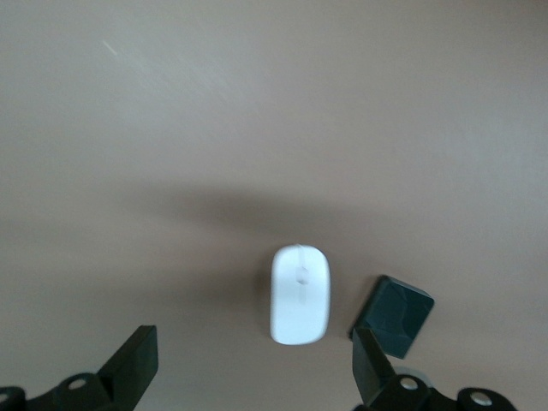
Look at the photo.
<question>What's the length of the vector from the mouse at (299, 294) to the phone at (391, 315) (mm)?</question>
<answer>117 mm</answer>
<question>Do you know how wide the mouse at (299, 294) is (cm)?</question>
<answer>6.3 cm</answer>
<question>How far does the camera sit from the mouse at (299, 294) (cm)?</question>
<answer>34.9 cm</answer>
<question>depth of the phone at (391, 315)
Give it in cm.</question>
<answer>37.9 cm</answer>
